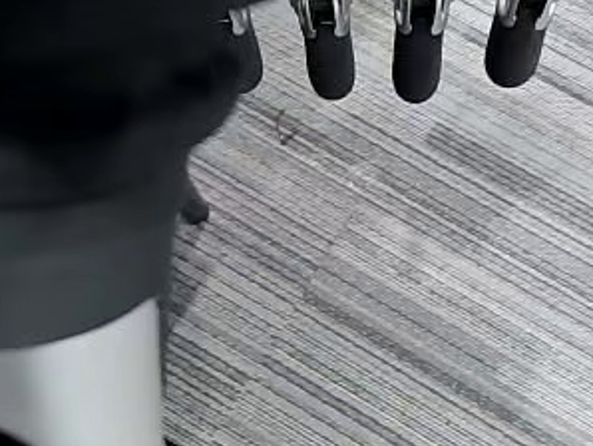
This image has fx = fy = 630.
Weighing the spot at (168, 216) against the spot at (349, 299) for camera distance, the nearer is the spot at (168, 216).
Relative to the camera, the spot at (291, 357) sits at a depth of 23.2 inches.
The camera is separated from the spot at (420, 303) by 23.3 inches.
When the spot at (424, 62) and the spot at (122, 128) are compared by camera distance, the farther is the spot at (424, 62).
